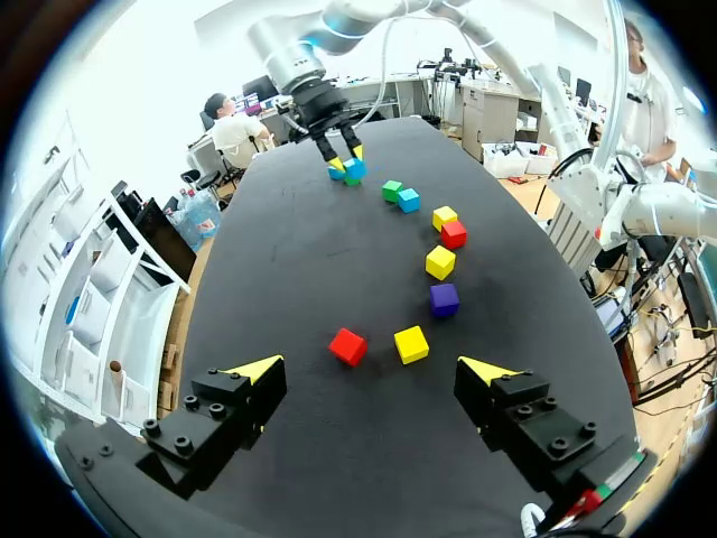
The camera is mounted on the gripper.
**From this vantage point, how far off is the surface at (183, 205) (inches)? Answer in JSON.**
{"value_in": 65.1}

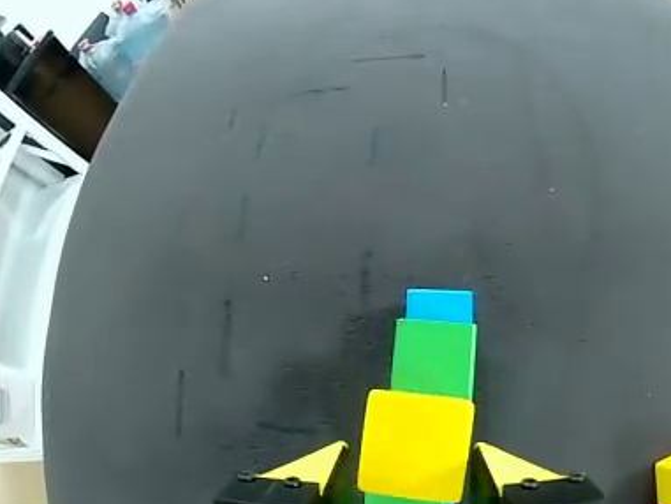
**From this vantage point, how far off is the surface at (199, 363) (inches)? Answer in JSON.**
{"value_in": 8.4}

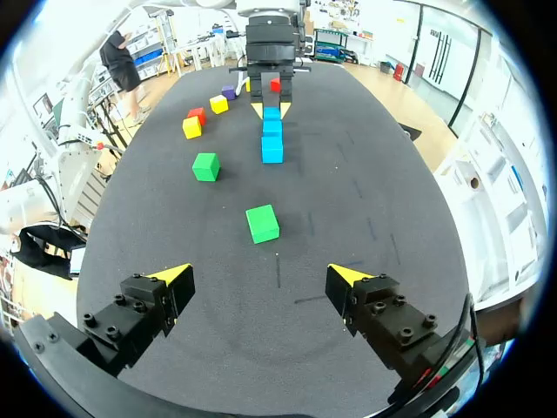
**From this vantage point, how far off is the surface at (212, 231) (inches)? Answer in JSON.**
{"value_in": 8.8}

